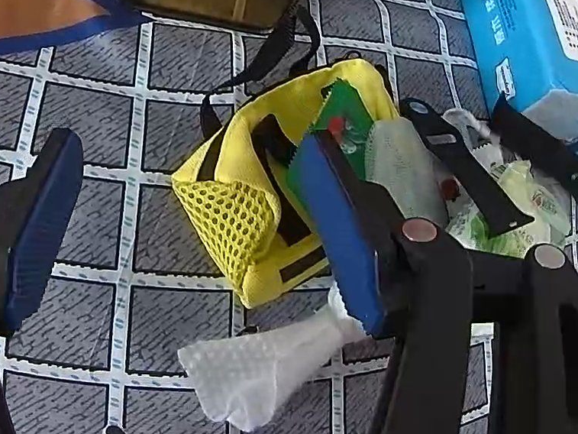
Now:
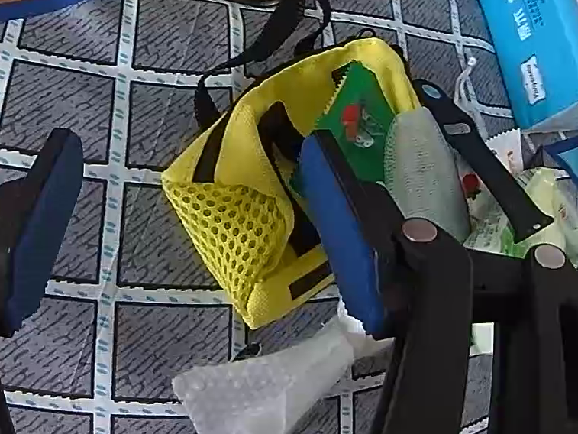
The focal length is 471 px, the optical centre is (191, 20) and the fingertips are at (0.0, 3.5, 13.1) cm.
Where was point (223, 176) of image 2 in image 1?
[221, 175]
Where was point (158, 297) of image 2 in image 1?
[168, 282]
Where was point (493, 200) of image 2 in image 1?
[467, 196]
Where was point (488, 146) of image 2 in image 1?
[471, 154]
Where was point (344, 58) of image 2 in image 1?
[332, 77]
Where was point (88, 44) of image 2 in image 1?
[109, 68]
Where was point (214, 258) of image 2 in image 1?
[214, 245]
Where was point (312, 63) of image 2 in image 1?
[303, 81]
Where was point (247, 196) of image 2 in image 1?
[241, 191]
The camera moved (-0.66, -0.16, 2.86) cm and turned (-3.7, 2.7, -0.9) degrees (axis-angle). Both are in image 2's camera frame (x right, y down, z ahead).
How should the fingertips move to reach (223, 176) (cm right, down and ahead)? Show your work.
In image 1: (221, 175)
Lens distortion: small
Without the rotation = (221, 175) rotated by (3.7, -2.7, 0.9) degrees = (196, 142)
Shift in y = 142 - 176 = -34 px
Pixels from centre = 142 - 20 = 122 px
Depth = (focal length · move down - pixels from centre · move ahead) / shift = (471 · (-0.16) - 122 · 2.86) / (-34) = (-75.36 - 348.92) / (-34) = -424.28 / (-34) = 12.5 cm
Right of the camera ≈ 0.9 cm
Down from the camera ≈ 4.3 cm
Offset = (right, down, depth) - fingertips = (0.9, 4.3, 12.5) - (0.0, 3.5, 13.1) = (0.9, 0.8, -0.6) cm
If I closed now, would that point be between the fingertips? yes
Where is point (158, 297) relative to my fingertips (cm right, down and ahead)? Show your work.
In image 1: (168, 282)
Lens distortion: noticeable, but triangulation still works here
Without the rotation = (168, 282) rotated by (3.7, -2.7, 0.9) degrees = (143, 244)
Shift in y = 244 - 297 = -53 px
Pixels from centre = 244 - 20 = 224 px
Depth = (focal length · move down - pixels from centre · move ahead) / shift = (471 · (-0.16) - 224 · 2.86) / (-53) = (-75.36 - 640.64) / (-53) = -716 / (-53) = 13.5 cm
Right of the camera ≈ -1.1 cm
Down from the camera ≈ 9.1 cm
Offset = (right, down, depth) - fingertips = (-1.1, 9.1, 13.5) - (0.0, 3.5, 13.1) = (-1.1, 5.6, 0.4) cm
If I closed now, would that point be between the fingertips? no
